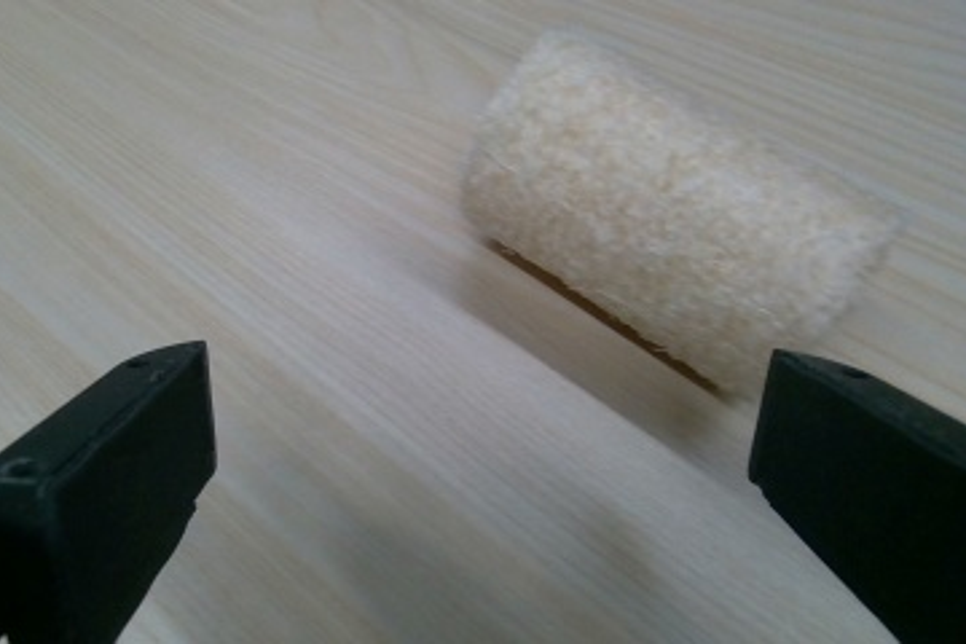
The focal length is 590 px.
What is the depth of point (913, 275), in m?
0.157
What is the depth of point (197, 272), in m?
0.154
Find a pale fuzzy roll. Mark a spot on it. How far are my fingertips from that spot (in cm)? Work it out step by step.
Where the fingertips would meet: at (469, 355), depth ≈ 11.2 cm
Pale fuzzy roll: at (672, 256), depth ≈ 11.2 cm
Forward = object depth - fingertip depth = 11.2 - 11.2 = 0.0 cm
Right of the fingertips ≈ 3.9 cm
Down from the fingertips ≈ -1.9 cm
Total distance = √(forward² + right² + down²) = √(0.0² + 3.9² + (-1.9)²) = 4.3 cm
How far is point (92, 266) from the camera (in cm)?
15.5
